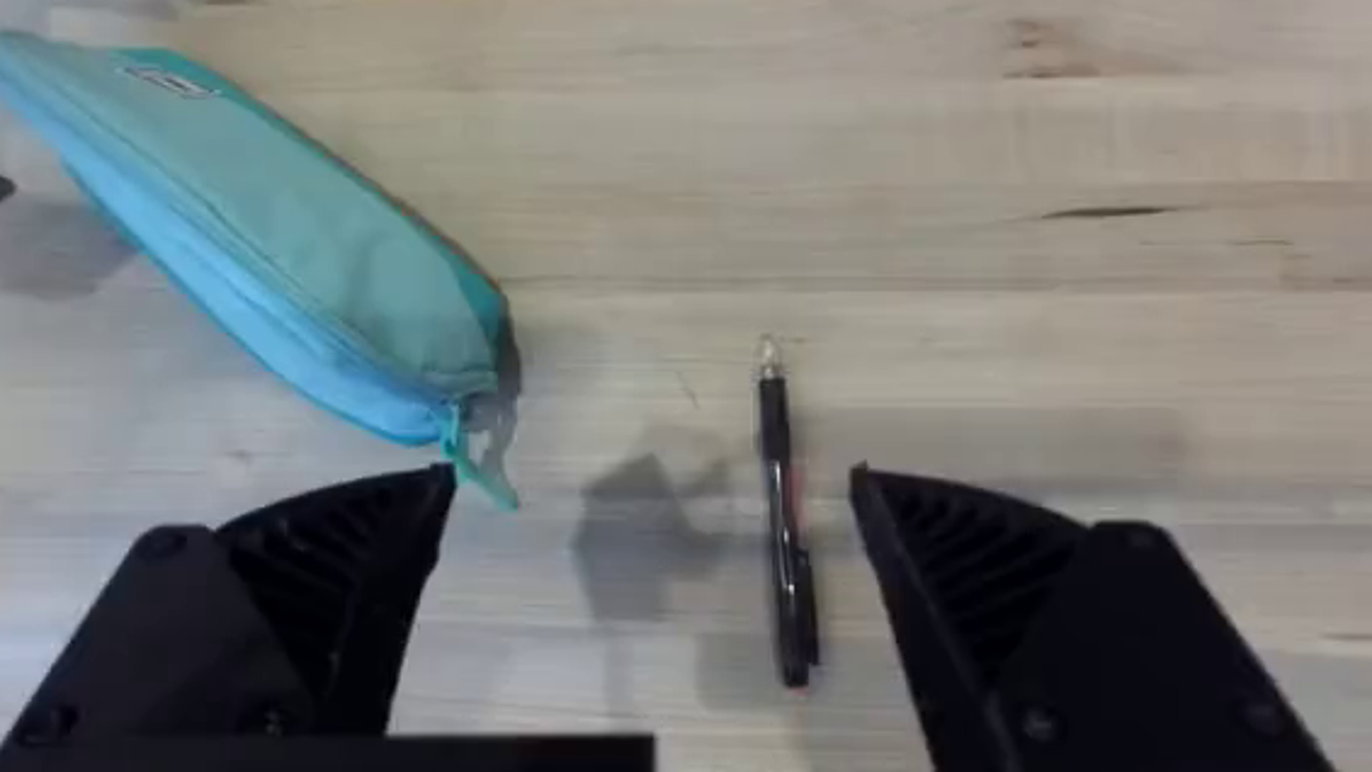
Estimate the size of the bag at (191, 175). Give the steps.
Actual size: about 22.3 cm
Endpoints: (7, 31), (474, 396)
Size in the image = sqrt((474 - 7)^2 + (396 - 31)^2) = 593 px
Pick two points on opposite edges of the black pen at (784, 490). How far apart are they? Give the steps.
Actual size: about 14.6 cm
Endpoints: (771, 338), (801, 688)
Size in the image = sqrt((801 - 771)^2 + (688 - 338)^2) = 351 px
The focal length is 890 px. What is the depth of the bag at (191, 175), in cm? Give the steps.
Distance = focal length * actual size / size in the image = 890 * 22.3 / 593 = 33.5 cm
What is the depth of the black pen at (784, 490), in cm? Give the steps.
Distance = focal length * actual size / size in the image = 890 * 14.6 / 351 = 37.0 cm
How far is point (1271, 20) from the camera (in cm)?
37.2
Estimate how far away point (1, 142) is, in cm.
42.1
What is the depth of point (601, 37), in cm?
39.7
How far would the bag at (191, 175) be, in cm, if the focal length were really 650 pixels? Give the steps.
Distance = focal length * actual size / size in the image = 650 * 22.3 / 593 = 24.4 cm
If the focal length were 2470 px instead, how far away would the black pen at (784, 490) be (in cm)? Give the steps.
Distance = focal length * actual size / size in the image = 2470 * 14.6 / 351 = 102.7 cm
